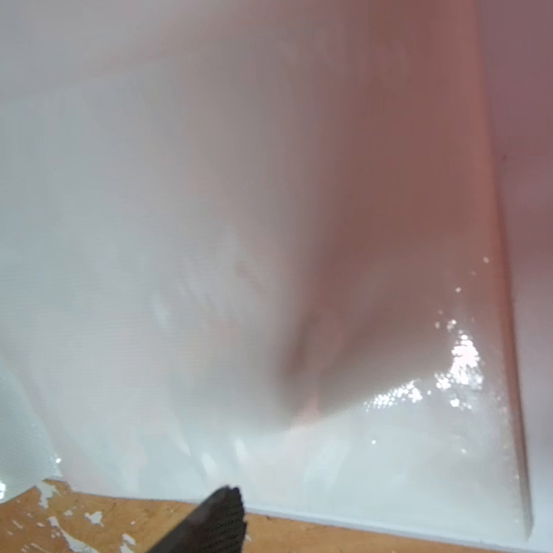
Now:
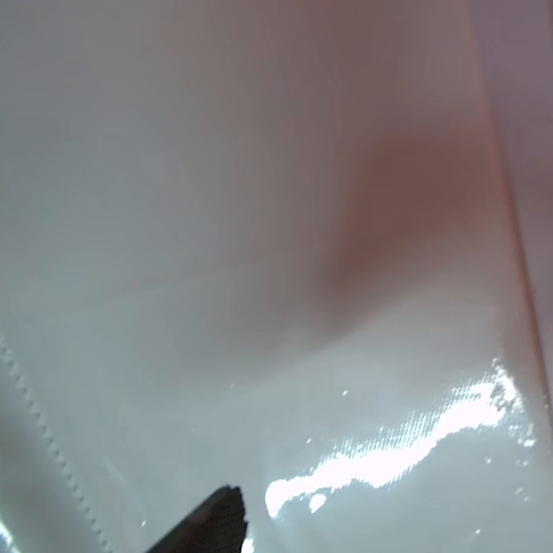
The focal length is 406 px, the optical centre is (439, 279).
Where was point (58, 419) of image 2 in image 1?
[140, 193]
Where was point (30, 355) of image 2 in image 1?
[98, 81]
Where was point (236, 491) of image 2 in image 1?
on the gripper
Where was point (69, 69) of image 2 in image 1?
out of view
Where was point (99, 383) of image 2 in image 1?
[196, 130]
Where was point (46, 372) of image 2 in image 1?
[121, 112]
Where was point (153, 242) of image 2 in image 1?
out of view
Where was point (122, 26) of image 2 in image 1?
out of view
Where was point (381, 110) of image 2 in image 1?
out of view
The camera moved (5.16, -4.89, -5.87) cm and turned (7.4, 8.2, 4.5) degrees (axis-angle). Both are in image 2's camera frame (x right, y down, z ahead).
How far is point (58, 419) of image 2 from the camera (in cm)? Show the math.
Match in image 1: (140, 193)
Lens distortion: small, but non-square pixels can throw off triangulation
Estimated depth ≈ 14.9 cm
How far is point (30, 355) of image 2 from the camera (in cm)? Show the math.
Match in image 1: (98, 81)
Lens distortion: small, but non-square pixels can throw off triangulation
Estimated depth ≈ 14.3 cm
